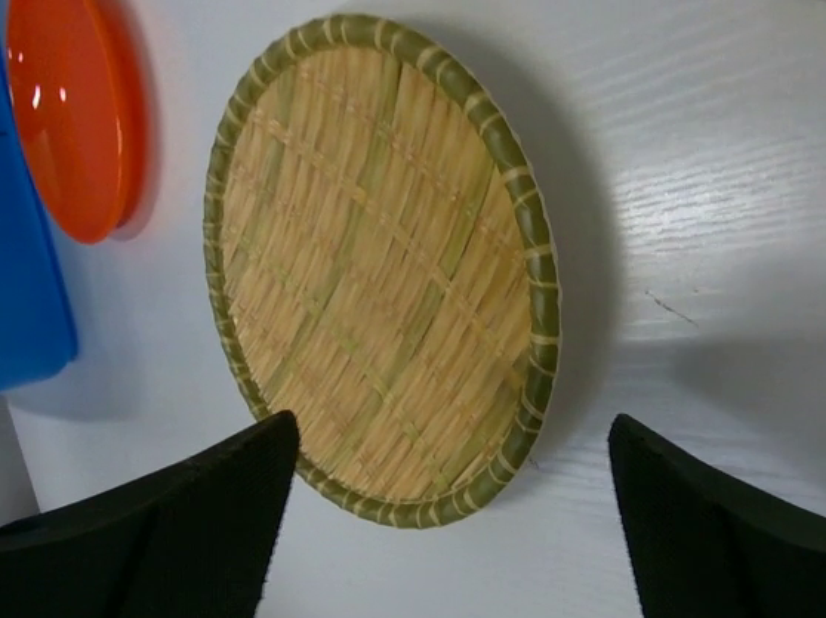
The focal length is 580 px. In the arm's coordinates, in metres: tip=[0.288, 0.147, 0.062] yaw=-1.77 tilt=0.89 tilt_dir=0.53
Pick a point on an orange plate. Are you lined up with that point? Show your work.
Orange plate: pixel (71, 62)
Where the gripper would land if it went straight down: (519, 395)
Error right in the image ≈ -0.314 m
Error up in the image ≈ 0.134 m
Image right, in the arm's axes = (cos(yaw), sin(yaw)) = (cos(-1.77), sin(-1.77)) = (-0.198, -0.980)
Image up, in the arm's axes = (-sin(yaw), cos(yaw)) = (0.980, -0.198)
Move = error right · image right + error up · image up = -0.314 · (-0.198, -0.980) + 0.134 · (0.980, -0.198) = (0.193, 0.281) m
New position = tip + move = (0.288, 0.147) + (0.193, 0.281) = (0.481, 0.428) m
Length of the move = √(0.193² + 0.281²) = 0.341 m
Lined up (within 0.02 m)? 0.341 ≥ 0.02, so no
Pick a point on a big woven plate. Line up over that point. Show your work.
Big woven plate: pixel (381, 266)
Where the gripper would land if it went straight down: (519, 395)
Error right in the image ≈ -0.067 m
Error up in the image ≈ 0.032 m
Image right, in the arm's axes = (cos(yaw), sin(yaw)) = (cos(-1.77), sin(-1.77)) = (-0.198, -0.980)
Image up, in the arm's axes = (-sin(yaw), cos(yaw)) = (0.980, -0.198)
Move = error right · image right + error up · image up = -0.067 · (-0.198, -0.980) + 0.032 · (0.980, -0.198) = (0.045, 0.059) m
New position = tip + move = (0.288, 0.147) + (0.045, 0.059) = (0.333, 0.206) m
Length of the move = √(0.045² + 0.059²) = 0.074 m
Already lined up (within 0.02 m)? 0.074 ≥ 0.02, so no
